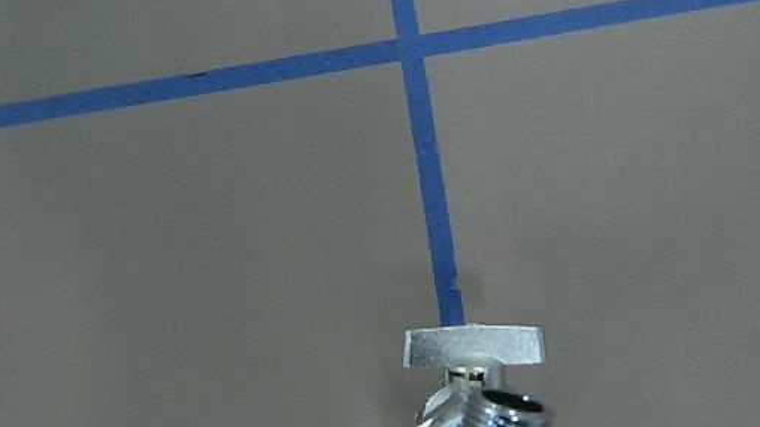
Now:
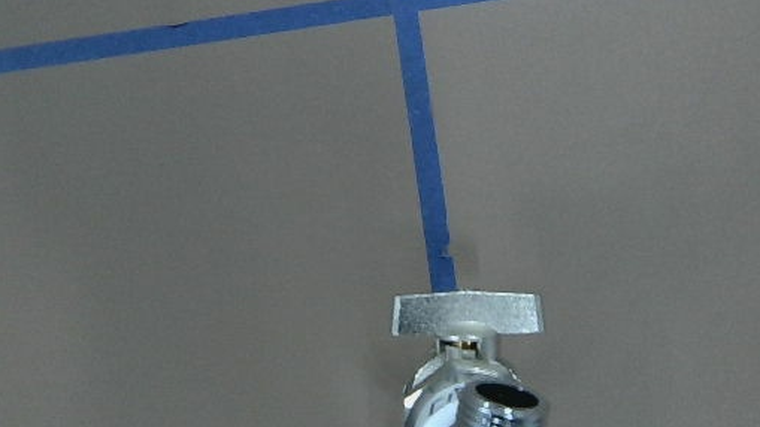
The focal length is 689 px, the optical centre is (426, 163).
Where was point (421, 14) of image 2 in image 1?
[427, 59]
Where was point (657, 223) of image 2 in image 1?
[654, 255]
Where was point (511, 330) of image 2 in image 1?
[515, 361]
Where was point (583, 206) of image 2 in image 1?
[583, 240]
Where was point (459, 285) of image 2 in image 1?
[466, 318]
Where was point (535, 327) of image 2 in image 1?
[538, 358]
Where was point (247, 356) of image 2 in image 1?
[266, 386]
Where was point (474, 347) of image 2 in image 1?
[480, 378]
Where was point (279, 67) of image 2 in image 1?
[294, 112]
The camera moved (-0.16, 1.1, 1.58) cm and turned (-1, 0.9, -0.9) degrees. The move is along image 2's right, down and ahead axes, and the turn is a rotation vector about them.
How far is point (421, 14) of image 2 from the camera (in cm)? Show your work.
Same point in image 1: (427, 59)
Lens distortion: small
Corrected for the turn = (427, 59) rotated by (1, -0.9, 0.9) degrees = (418, 47)
Disparity in y = 47 - 14 = 33 px
Pixels from centre = 47 - 163 = -116 px
Depth = (focal length · move down - pixels from centre · move ahead) / disparity = (689 · 1.1 - (-116) · 1.58) / 33 = (757.9 - (-183.28)) / 33 = 941.18 / 33 = 28.5 cm
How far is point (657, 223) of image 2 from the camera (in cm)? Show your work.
Same point in image 1: (654, 255)
Lens distortion: small
Corrected for the turn = (654, 255) rotated by (1, -0.9, 0.9) degrees = (640, 246)
Disparity in y = 246 - 223 = 23 px
Pixels from centre = 246 - 163 = 83 px
Depth = (focal length · move down - pixels from centre · move ahead) / disparity = (689 · 1.1 - 83 · 1.58) / 23 = (757.9 - 131.14) / 23 = 626.76 / 23 = 27.3 cm
